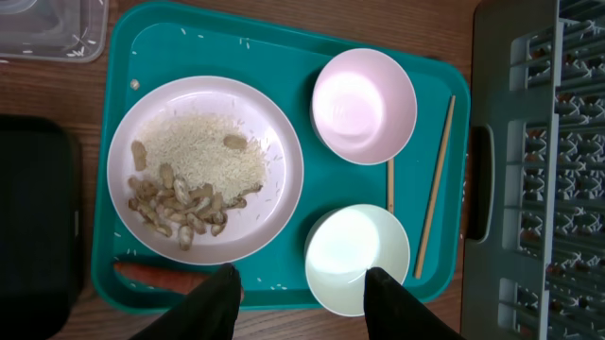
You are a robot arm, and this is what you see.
- If air were blown at the teal tray at (158, 55) from the outside inward toward the photo's middle, which way would the teal tray at (158, 55) be pushed, left or right?
- right
- From the viewpoint of someone looking back toward the camera, is the teal tray at (158, 55) on their left or right?
- right
- If you covered the left half of this photo with your hand, would most of the round plate at (196, 94) still be visible?
- no
